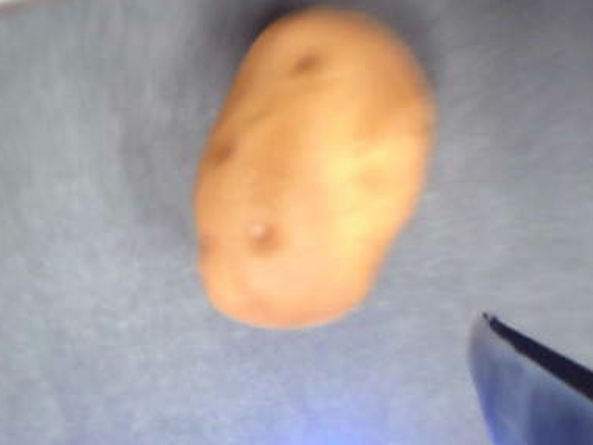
The camera is separated from the potato near [317, 166] by 19.2 cm.
Looking at pixel [556, 444] and pixel [88, 42], what sits nearer the lens is pixel [556, 444].
From the viewpoint of this photo, pixel [0, 228] is 25.6 cm away.
Of pixel [247, 398] and pixel [312, 60], the one in front from the camera's view is pixel [312, 60].
The picture puts pixel [139, 142] at a depth of 24.4 cm.
Relative to the camera, pixel [292, 189] sits at a depth of 19.3 cm.
Measured point to point, pixel [247, 398] and the potato near [317, 166] are 10.3 cm apart.
